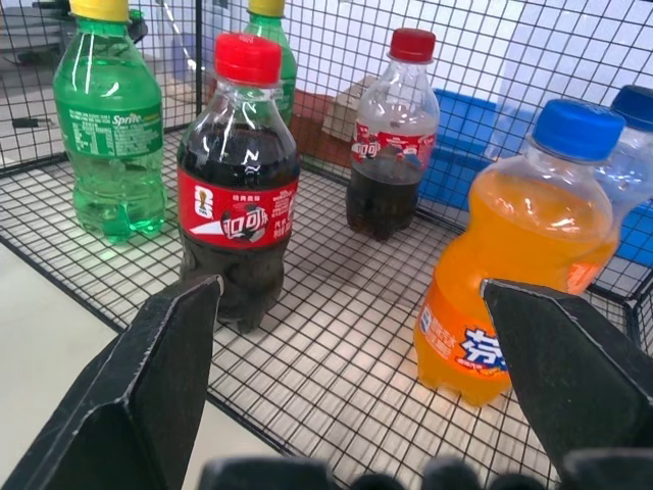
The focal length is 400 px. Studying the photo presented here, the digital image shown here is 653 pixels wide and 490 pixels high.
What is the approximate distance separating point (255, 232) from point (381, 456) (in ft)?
0.433

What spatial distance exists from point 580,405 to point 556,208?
0.397 ft

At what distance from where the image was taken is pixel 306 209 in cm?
39.0

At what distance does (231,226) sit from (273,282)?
2.07 inches

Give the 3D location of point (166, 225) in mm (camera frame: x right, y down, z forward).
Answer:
(-129, -16, 334)

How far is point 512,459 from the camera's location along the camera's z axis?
21.2cm

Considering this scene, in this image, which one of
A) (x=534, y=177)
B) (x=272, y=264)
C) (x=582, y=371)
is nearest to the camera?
(x=582, y=371)

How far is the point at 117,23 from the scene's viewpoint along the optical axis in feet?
0.802

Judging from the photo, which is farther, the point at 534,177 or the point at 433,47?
the point at 433,47

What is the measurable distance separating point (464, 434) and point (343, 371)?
7.5cm

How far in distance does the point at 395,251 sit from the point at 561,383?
0.285m

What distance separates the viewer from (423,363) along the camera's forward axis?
0.235 m

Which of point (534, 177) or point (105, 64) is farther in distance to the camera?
point (105, 64)

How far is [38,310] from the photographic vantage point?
0.244 meters

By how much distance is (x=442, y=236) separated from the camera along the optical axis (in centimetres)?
38.7

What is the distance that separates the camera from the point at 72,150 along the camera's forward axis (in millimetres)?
263

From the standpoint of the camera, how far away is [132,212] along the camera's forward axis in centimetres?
29.5

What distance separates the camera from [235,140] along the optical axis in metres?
0.196

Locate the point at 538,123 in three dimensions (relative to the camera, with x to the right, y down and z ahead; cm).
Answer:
(9.1, -5.1, 16.8)

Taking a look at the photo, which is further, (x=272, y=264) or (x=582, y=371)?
(x=272, y=264)

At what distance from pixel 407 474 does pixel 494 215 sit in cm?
13.2

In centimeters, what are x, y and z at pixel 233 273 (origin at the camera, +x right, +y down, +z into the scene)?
(-5.0, 1.6, 22.5)

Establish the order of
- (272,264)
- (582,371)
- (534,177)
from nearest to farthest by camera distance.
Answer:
(582,371)
(534,177)
(272,264)
